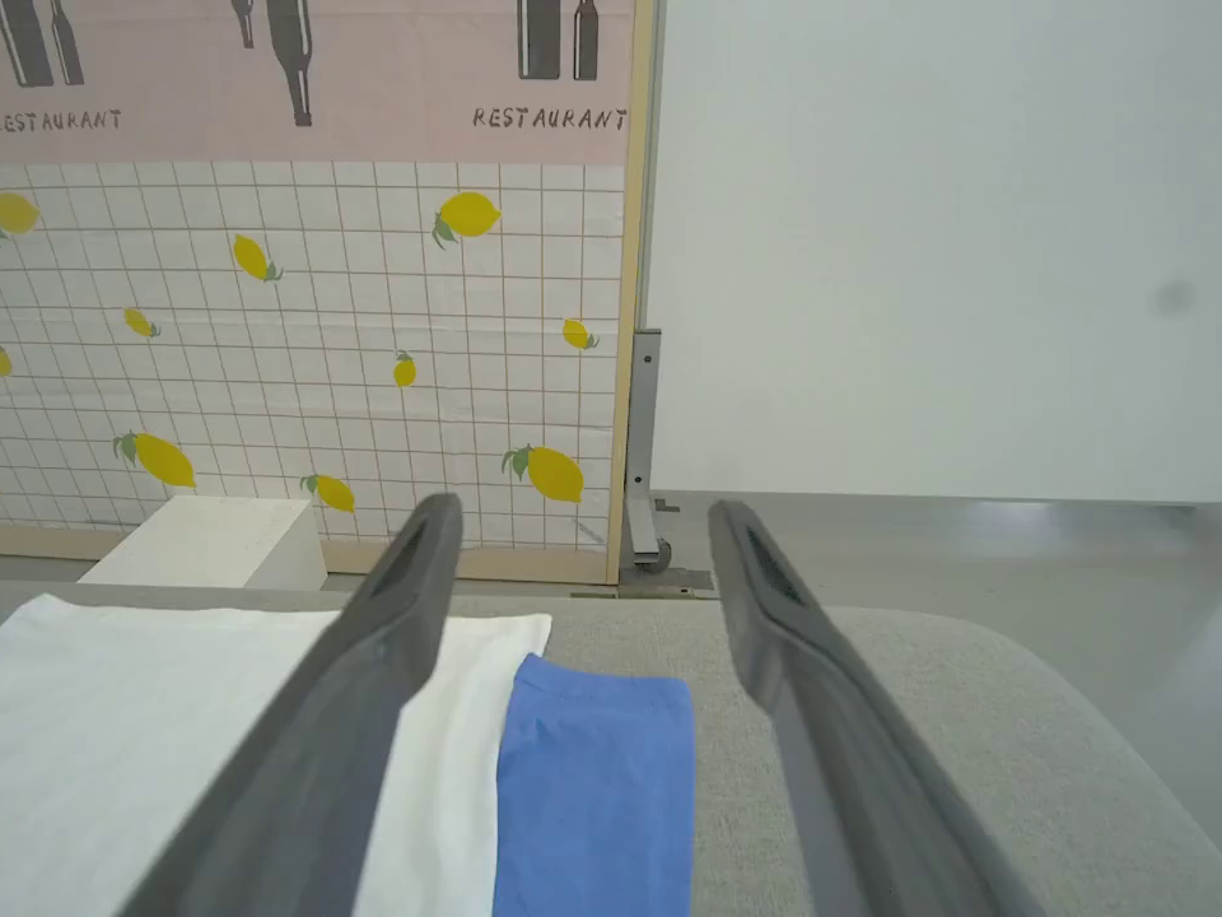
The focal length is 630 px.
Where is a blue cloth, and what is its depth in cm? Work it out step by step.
Pixel: (595, 762)
Edges: (498, 785), (694, 791)
Span in pixels = √((694 - 498)² + (791 - 785)²) = 196 px
Physical span ≈ 9.4 cm
Distance from the camera = focal length · physical span / span in pixels = 630 · 9.4 / 196 = 30.2 cm
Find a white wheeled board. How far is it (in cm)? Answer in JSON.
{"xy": [1013, 237], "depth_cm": 88.6}
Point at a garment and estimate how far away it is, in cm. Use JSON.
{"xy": [7, 806], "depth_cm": 28.4}
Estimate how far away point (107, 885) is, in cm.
25.4
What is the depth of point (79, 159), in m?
0.74
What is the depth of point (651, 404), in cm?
101.1
